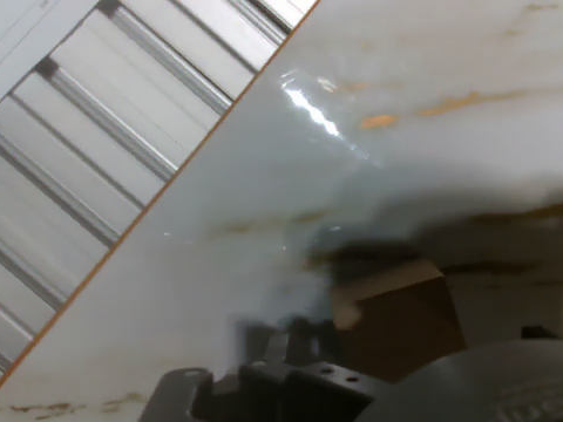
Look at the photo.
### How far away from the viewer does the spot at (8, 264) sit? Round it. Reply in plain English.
29 cm from the camera.

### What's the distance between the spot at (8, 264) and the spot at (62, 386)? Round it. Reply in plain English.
Roughly 7 cm in a straight line.

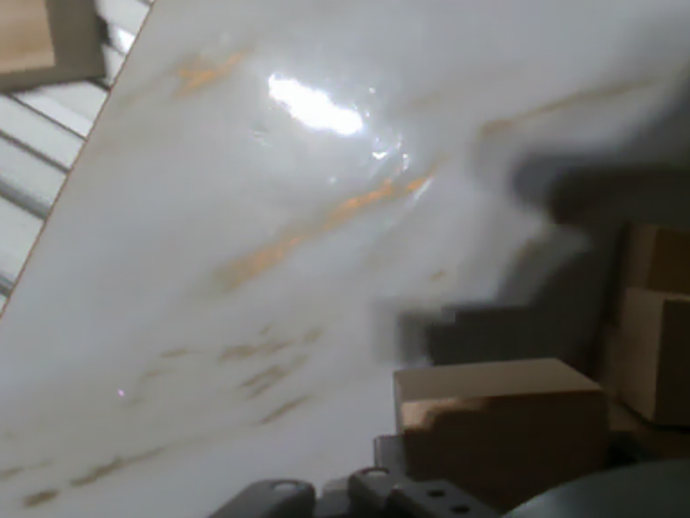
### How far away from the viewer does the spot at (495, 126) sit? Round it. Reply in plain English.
39 cm from the camera.

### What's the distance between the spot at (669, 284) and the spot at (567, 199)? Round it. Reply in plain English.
Roughly 7 cm in a straight line.

